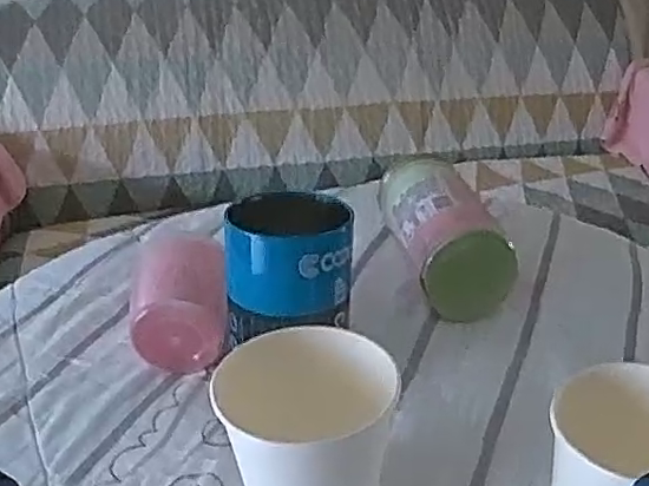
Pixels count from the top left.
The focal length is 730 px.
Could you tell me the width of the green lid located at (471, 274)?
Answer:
61mm
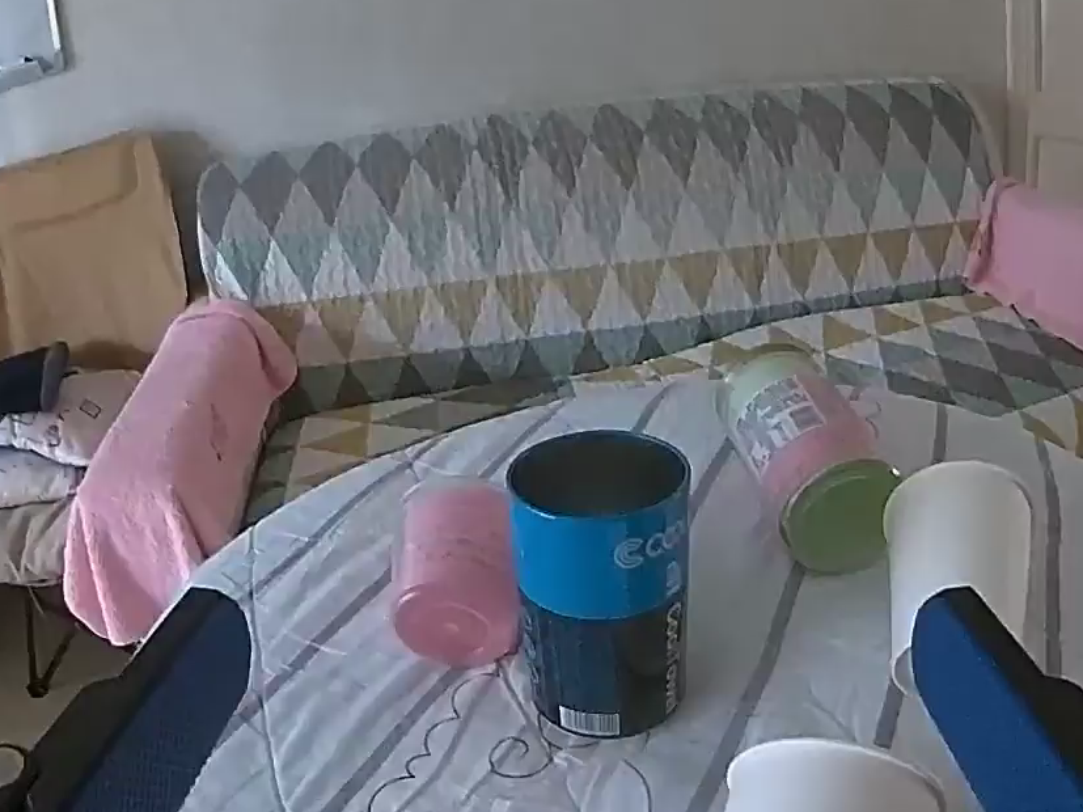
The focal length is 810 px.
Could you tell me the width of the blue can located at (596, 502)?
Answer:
58mm
